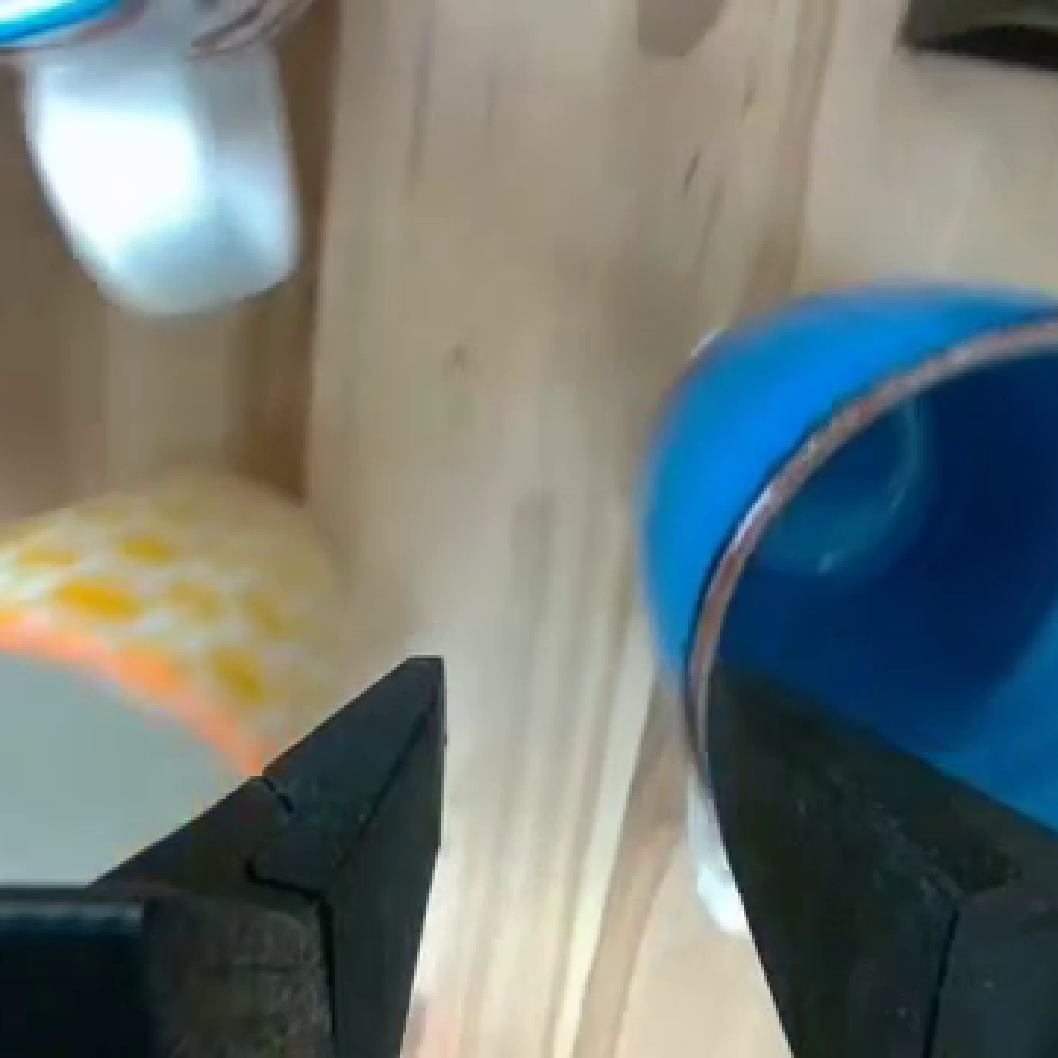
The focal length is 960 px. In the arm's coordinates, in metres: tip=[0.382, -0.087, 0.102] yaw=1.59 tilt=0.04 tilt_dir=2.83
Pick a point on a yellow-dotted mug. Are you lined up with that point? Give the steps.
Yellow-dotted mug: pixel (42, 703)
Where the gripper would land: (543, 474)
Offset right in the picture ≈ -0.066 m
Offset up in the picture ≈ -0.002 m
Picture right, in the arm's axes = (cos(yaw), sin(yaw)) = (cos(1.59), sin(1.59)) = (-0.019, 1.000)
Picture up, in the arm's axes = (-sin(yaw), cos(yaw)) = (-1.000, -0.019)
Move = offset right × picture right + offset up × picture up = -0.066 × (-0.019, 1.000) + (-0.002) × (-1.000, -0.019) = (0.003, -0.066) m
Target = tip + move = (0.382, -0.087) + (0.003, -0.066) = (0.385, -0.153) m
Length of the move = √(0.003² + (-0.066)²) = 0.066 m
Lined up (within 0.02 m)? 0.066 ≥ 0.02, so no
